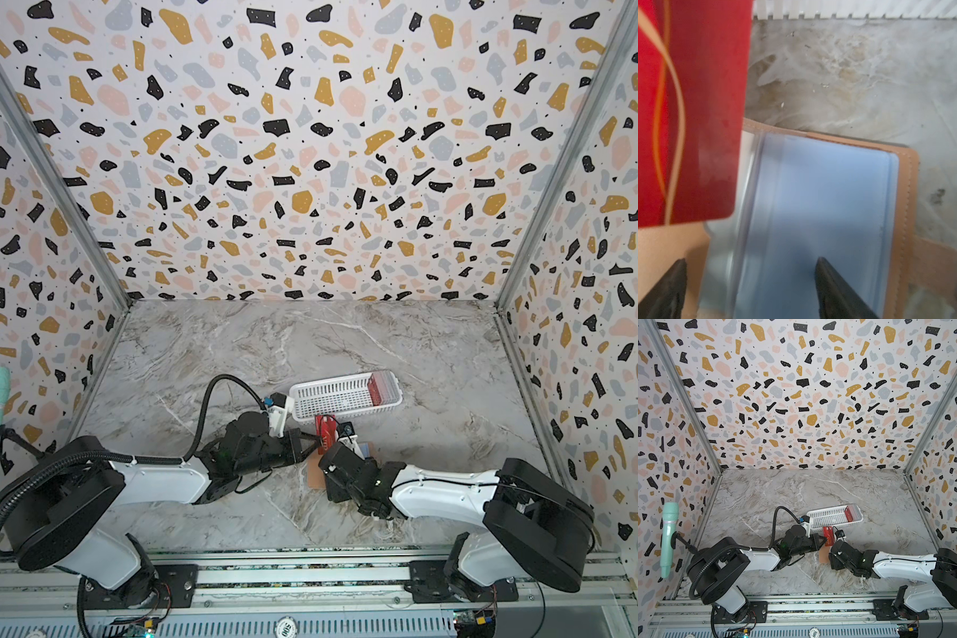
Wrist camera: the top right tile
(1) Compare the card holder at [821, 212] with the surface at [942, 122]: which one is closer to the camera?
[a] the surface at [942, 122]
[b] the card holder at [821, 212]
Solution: [b] the card holder at [821, 212]
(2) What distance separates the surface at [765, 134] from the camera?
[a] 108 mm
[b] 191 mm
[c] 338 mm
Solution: [a] 108 mm
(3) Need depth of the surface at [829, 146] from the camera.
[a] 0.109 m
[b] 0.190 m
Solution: [a] 0.109 m
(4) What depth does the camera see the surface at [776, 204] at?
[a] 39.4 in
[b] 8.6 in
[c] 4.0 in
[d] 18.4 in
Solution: [c] 4.0 in
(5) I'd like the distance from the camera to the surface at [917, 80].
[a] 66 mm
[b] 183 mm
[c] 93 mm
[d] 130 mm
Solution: [d] 130 mm
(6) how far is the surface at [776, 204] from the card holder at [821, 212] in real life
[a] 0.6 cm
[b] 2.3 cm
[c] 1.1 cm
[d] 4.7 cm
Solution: [b] 2.3 cm
